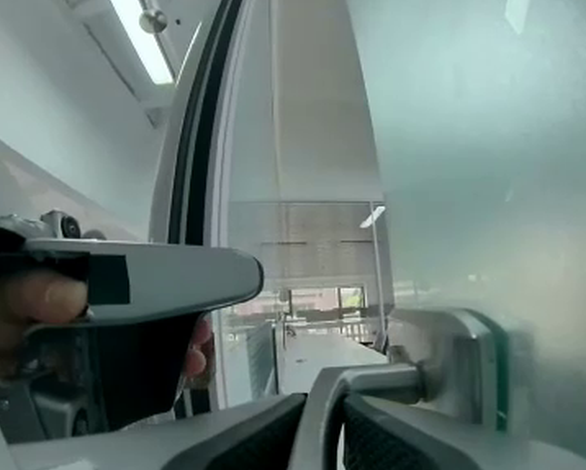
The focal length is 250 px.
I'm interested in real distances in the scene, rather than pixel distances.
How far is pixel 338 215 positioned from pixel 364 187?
52.8cm

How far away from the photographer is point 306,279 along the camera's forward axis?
10.803 ft

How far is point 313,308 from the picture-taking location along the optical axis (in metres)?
3.23

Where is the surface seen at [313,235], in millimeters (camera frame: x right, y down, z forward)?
(271, -3, 3338)

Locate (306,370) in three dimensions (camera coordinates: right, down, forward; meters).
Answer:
(0.060, 0.741, 1.225)

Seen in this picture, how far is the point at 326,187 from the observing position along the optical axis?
3305 mm

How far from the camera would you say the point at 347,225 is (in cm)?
330.6

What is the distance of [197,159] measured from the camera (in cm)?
31.4

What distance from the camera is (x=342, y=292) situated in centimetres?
315.9

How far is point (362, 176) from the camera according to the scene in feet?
10.91

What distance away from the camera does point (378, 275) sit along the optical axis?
3059 millimetres

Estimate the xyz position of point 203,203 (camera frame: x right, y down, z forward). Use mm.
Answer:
(-107, -39, 300)

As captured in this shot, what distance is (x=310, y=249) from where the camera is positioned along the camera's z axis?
3337mm

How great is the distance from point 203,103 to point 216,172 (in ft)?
0.37
